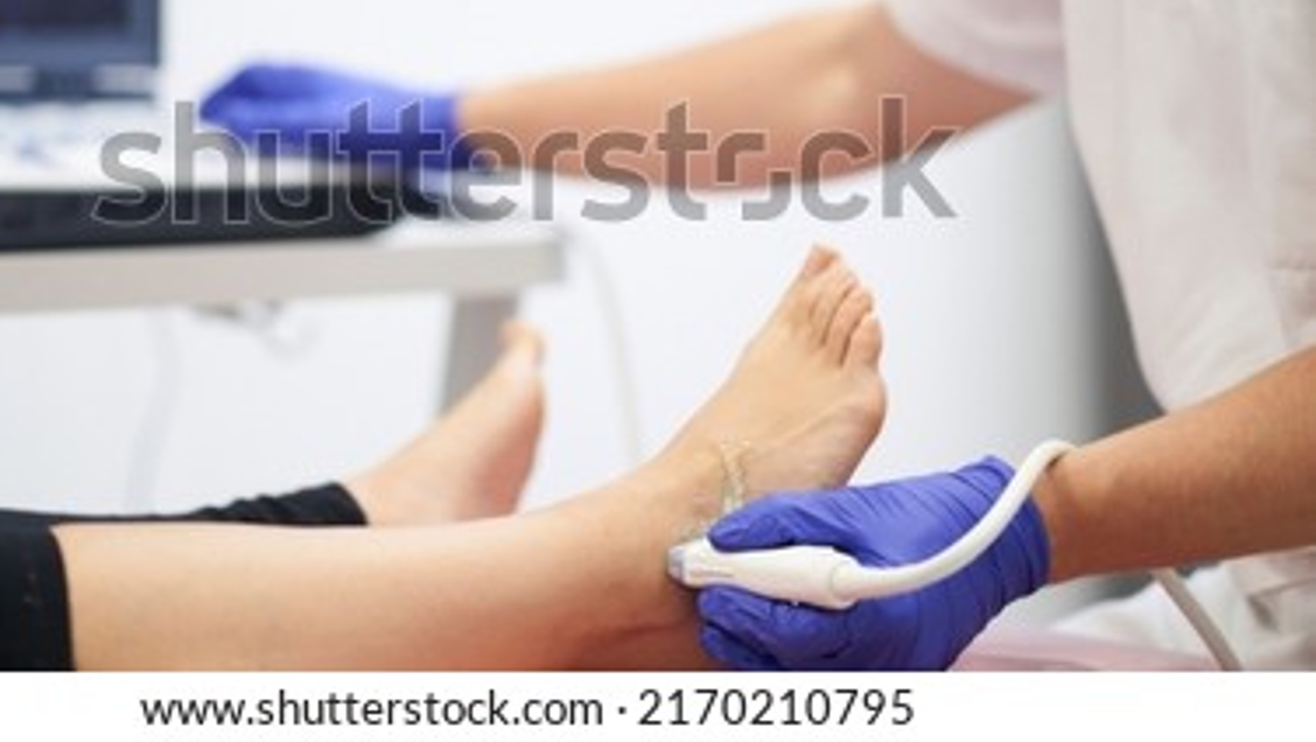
**Question:** the depth at the blue latex glove near (876, 544)? Use m. Digits only.
**Answer:** 1.72

**Question:** Any idea how wide the blue latex glove near (876, 544) is? Use m. Digits only.
**Answer:** 0.10

